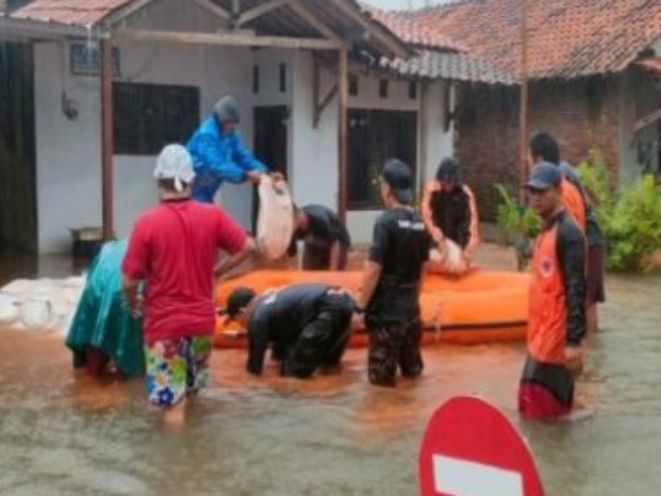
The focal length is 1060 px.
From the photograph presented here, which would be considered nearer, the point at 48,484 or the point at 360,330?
the point at 48,484

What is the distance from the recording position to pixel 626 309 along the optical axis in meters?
11.0

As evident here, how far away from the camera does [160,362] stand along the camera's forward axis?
6.30m

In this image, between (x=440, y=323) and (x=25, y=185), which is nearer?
(x=440, y=323)

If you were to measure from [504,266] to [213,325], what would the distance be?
846 centimetres

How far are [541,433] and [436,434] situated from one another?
366 centimetres

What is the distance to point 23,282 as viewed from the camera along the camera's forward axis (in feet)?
34.6

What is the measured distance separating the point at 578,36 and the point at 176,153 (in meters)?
15.4

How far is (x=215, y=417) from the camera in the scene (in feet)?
21.5

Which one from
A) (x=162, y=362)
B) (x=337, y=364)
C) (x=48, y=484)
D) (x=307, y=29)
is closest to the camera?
(x=48, y=484)

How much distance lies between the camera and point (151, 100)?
14.2 meters

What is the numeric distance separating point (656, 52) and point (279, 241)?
1231cm

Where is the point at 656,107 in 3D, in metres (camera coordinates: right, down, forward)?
(6.02, -2.60, 19.35)

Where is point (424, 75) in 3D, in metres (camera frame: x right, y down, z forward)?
(1.41, -2.60, 15.95)

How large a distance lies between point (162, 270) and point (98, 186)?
796 cm

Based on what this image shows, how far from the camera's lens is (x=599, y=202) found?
47.5 ft

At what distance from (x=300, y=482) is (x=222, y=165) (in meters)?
4.23

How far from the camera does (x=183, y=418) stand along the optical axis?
643 centimetres

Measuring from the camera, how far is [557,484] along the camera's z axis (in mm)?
5283

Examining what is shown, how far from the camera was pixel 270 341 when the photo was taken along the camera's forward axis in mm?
7750

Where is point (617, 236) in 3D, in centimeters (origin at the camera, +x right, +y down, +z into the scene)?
(374, -15, 1367)

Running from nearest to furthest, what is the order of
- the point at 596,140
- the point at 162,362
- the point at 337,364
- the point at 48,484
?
the point at 48,484 < the point at 162,362 < the point at 337,364 < the point at 596,140

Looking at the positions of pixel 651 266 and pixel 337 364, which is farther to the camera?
pixel 651 266
